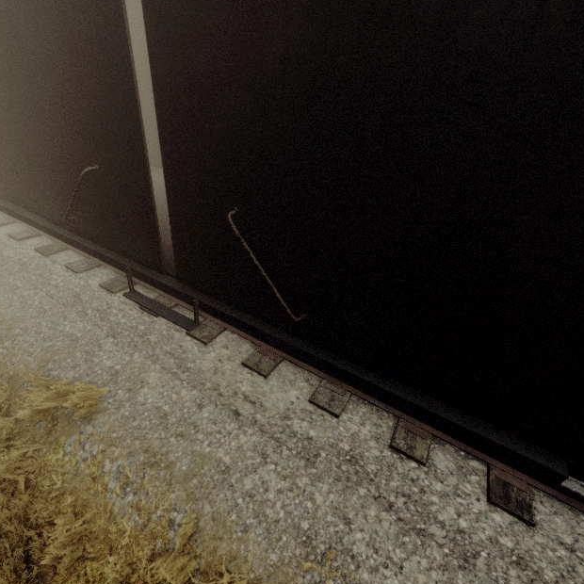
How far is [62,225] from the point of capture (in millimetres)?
4179

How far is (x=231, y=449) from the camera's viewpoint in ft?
10.7

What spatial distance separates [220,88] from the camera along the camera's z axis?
2.12m

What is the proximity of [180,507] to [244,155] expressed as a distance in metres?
3.21

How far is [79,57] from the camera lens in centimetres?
266

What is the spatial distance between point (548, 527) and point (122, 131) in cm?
542

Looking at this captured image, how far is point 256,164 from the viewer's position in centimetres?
223

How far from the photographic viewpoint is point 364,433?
3.43 metres

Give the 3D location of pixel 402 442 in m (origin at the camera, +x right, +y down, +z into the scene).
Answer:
(1.23, 1.67, 3.33)

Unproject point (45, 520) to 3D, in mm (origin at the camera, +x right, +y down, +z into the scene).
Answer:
(-2447, 2272, 2978)

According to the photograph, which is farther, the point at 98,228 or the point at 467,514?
the point at 98,228

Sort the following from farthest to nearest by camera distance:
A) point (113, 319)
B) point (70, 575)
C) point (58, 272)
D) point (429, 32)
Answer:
point (58, 272) > point (113, 319) > point (70, 575) > point (429, 32)

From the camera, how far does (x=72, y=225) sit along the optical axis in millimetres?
4045

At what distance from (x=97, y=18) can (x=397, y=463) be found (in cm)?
483

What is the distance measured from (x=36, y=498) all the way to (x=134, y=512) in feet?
3.76

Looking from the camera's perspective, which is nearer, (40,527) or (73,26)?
(73,26)

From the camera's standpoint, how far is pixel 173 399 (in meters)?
3.72

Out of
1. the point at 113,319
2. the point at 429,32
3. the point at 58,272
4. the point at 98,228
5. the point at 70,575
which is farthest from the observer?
the point at 58,272

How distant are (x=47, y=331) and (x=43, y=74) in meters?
3.30

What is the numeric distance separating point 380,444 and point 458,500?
0.84 m

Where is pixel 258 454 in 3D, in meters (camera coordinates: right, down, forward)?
(-0.36, 1.77, 3.26)

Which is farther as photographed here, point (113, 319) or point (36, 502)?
point (113, 319)

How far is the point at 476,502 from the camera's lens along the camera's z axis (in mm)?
2929
